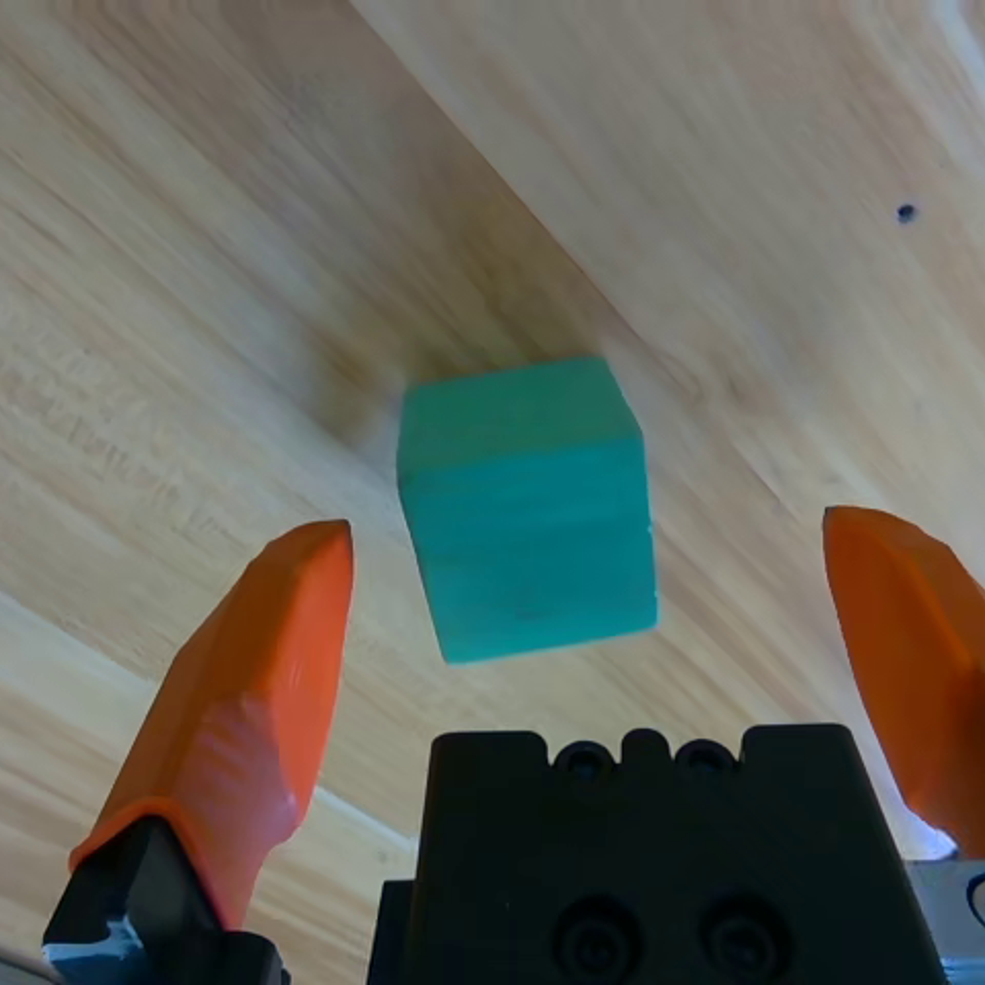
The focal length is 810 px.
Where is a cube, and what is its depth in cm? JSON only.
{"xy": [526, 507], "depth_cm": 13.2}
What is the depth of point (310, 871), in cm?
23.1
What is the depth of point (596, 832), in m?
0.068
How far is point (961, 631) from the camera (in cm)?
9.8
